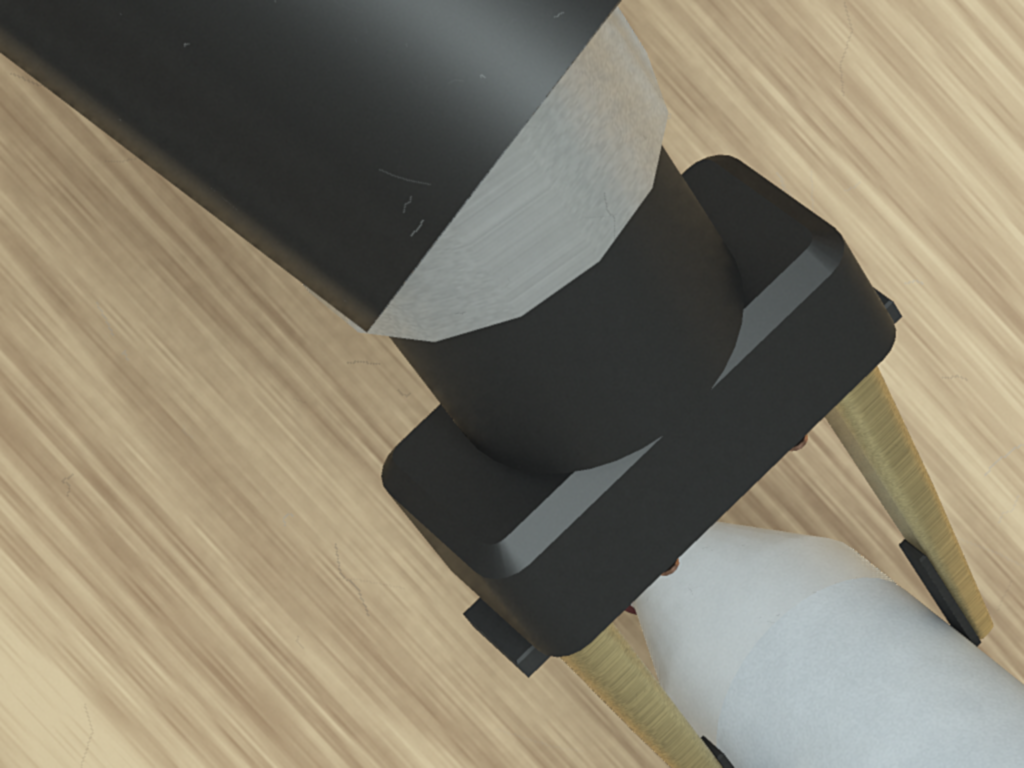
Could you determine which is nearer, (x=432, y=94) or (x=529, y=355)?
(x=432, y=94)

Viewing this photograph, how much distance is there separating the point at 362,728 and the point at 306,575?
0.137 ft

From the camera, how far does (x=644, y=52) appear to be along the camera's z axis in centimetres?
66.0

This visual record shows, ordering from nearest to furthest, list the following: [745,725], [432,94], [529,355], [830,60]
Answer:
[432,94]
[529,355]
[745,725]
[830,60]

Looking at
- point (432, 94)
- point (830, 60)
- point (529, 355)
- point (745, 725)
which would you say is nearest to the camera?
point (432, 94)

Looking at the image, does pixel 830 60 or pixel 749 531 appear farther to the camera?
pixel 830 60

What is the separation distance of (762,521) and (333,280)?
1.271 ft

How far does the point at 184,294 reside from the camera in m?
0.968

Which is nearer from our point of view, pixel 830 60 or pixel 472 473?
pixel 472 473

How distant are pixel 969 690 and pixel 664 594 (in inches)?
3.22

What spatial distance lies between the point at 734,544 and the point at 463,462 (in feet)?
0.444

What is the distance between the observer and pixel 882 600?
79.9 centimetres

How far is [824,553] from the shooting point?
0.813 m

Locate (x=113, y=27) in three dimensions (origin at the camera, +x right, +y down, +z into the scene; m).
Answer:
(-0.061, -0.054, 0.581)

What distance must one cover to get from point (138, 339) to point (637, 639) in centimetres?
14.8

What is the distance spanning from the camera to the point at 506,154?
2.023 ft

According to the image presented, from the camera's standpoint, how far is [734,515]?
97.1 centimetres

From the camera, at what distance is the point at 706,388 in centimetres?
68.0

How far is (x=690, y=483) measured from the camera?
27.58 inches

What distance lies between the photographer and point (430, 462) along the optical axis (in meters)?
0.704

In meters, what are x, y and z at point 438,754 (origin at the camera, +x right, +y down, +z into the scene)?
(-0.019, 0.095, 0.975)

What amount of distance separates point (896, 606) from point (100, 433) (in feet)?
0.836

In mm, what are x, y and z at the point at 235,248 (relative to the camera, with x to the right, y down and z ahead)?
(-70, -34, 967)
